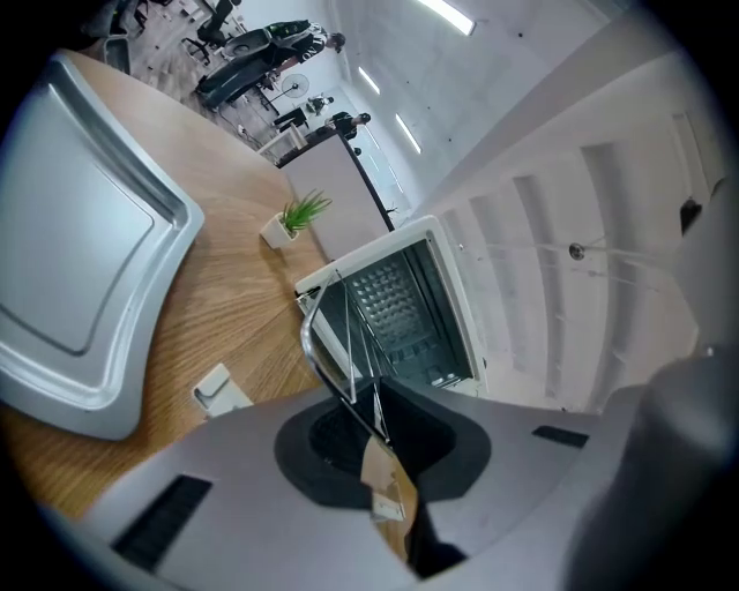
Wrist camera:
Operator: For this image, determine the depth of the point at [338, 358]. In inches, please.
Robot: 11in
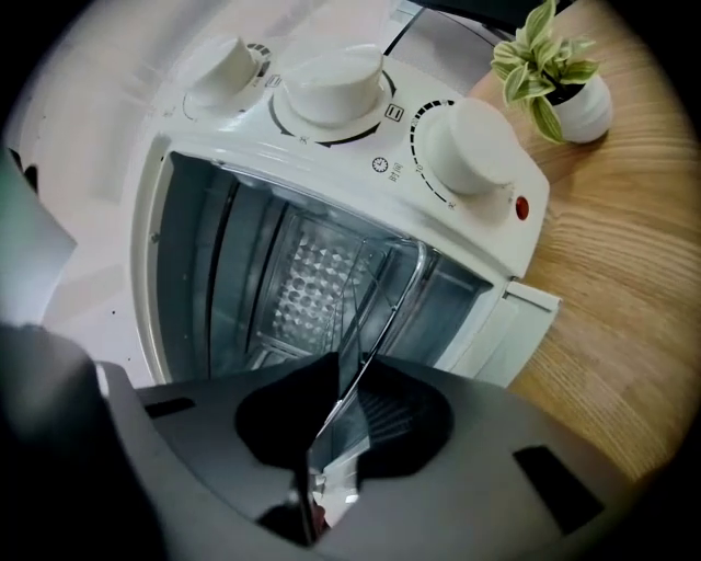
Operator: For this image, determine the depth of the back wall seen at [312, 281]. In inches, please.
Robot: 13in
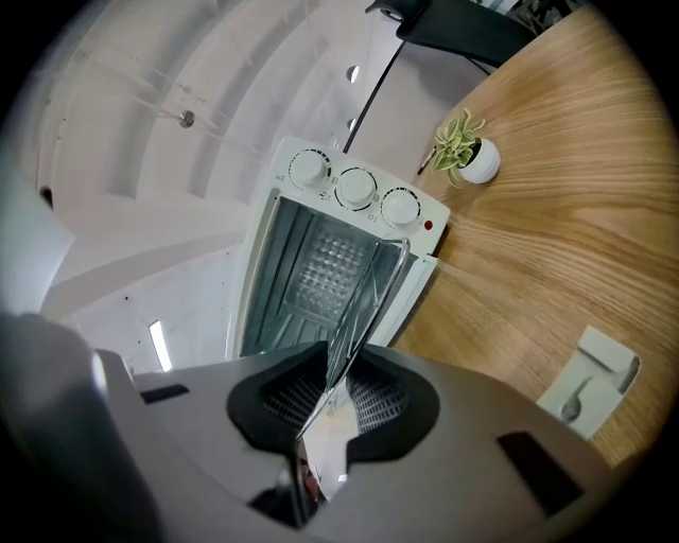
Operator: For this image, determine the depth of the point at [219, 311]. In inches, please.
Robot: 154in
